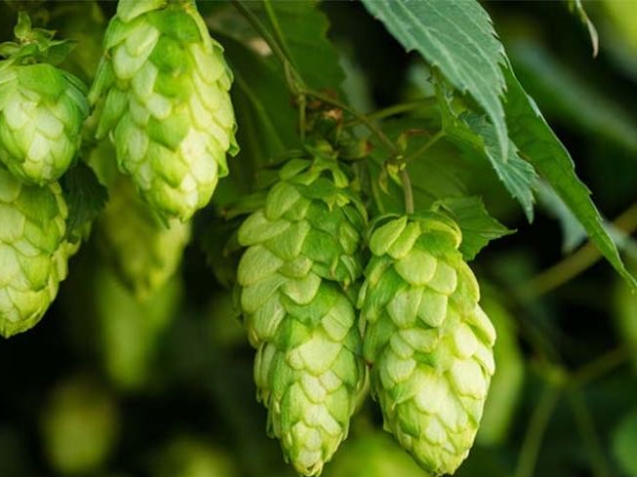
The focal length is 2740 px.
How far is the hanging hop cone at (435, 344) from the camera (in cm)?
44.1
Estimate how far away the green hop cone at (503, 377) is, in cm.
66.3
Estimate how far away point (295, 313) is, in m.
0.45
